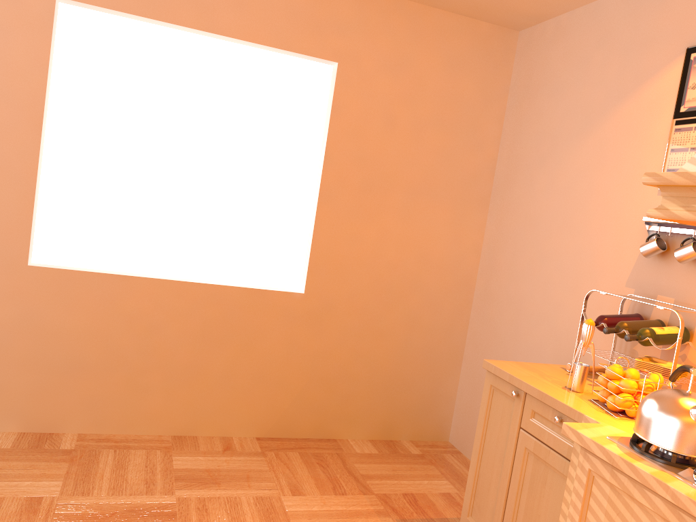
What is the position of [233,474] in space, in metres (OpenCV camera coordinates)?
(-0.59, 1.10, 3.11)

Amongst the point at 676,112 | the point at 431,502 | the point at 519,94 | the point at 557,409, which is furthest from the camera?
the point at 519,94

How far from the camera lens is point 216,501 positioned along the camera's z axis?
2811 millimetres

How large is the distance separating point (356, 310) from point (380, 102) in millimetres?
1259

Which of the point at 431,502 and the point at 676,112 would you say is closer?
the point at 676,112

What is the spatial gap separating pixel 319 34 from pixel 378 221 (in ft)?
3.73

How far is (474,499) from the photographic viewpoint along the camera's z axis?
263 cm

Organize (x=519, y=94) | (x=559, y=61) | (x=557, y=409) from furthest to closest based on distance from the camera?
(x=519, y=94)
(x=559, y=61)
(x=557, y=409)

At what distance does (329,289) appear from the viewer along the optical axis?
11.9ft

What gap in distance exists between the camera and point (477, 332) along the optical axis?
3860 millimetres

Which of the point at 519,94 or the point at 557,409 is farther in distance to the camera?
the point at 519,94

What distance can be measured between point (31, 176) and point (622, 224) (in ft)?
9.54

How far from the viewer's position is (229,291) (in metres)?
3.46

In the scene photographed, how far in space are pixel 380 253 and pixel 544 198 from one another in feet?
3.29

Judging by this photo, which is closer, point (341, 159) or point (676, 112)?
point (676, 112)

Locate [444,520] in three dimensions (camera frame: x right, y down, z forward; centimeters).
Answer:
(47, 127, 296)

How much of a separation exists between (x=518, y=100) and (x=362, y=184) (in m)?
1.11

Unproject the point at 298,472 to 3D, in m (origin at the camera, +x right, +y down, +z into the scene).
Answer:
(-0.26, 1.14, 3.24)

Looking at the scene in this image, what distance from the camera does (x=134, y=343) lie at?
131 inches

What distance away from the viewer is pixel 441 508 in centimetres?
308

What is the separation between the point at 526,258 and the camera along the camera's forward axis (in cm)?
346

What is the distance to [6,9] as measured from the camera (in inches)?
116

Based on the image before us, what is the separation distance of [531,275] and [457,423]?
46.3 inches
